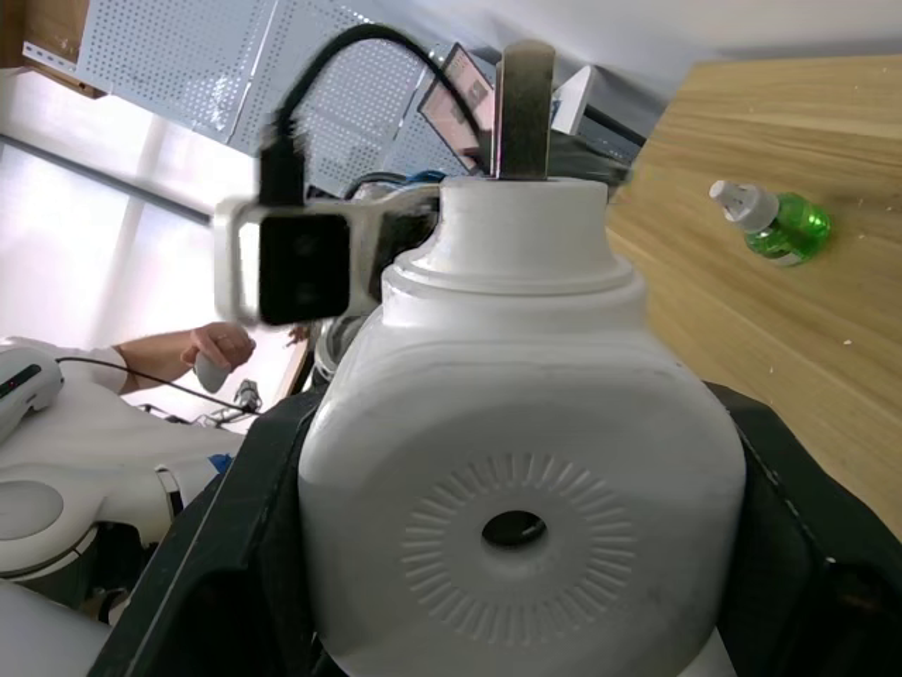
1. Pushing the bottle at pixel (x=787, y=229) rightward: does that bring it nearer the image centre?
no
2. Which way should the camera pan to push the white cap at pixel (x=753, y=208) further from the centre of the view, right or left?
left
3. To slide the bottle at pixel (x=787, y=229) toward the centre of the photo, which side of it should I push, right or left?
right
